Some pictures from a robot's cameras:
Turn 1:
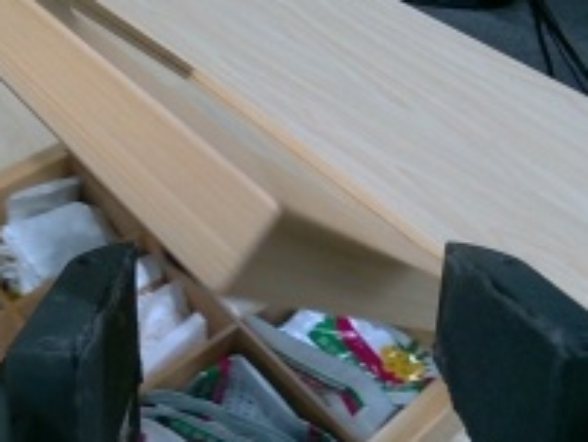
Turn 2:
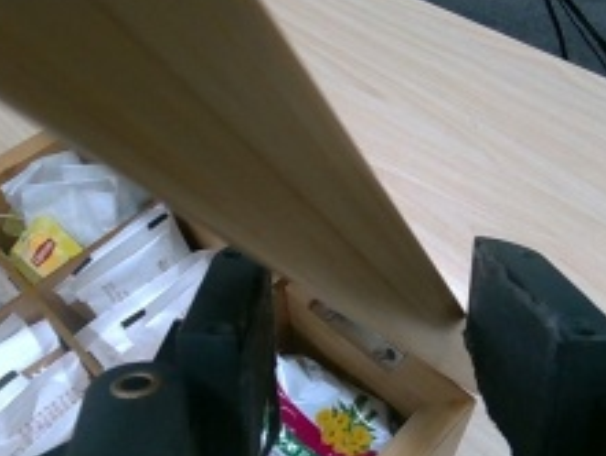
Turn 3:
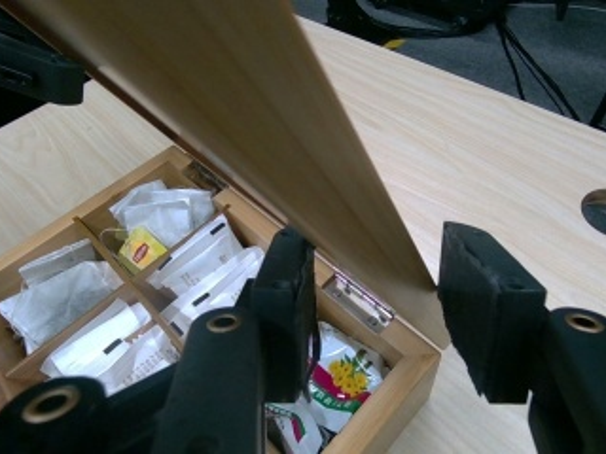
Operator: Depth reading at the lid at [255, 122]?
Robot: Estimated at 5.0 centimetres.
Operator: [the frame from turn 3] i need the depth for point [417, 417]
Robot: Depth: 23.4 centimetres.
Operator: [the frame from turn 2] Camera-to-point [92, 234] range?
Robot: Maybe 26.3 centimetres.
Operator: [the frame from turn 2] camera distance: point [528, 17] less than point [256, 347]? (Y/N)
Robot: N
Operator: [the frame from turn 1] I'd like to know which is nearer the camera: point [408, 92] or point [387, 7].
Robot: That's point [408, 92].
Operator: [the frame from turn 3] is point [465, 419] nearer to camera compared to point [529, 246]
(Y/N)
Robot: Y
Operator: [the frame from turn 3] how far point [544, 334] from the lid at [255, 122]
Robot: Approximately 5.7 centimetres.
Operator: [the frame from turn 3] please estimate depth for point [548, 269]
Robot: It's about 27.3 centimetres away.
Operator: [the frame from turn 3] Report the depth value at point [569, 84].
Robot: Its depth is about 130.6 centimetres.
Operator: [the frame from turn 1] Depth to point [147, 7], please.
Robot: Around 55.9 centimetres.
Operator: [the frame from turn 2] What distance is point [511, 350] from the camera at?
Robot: It's roughly 8.2 centimetres from the lens.
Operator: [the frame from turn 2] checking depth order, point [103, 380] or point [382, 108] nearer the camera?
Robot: Point [103, 380] is nearer the lens.
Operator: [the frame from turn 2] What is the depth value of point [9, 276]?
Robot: About 24.3 centimetres from the camera.
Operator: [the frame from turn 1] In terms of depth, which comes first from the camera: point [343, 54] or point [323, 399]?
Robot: Point [323, 399], by the look of it.
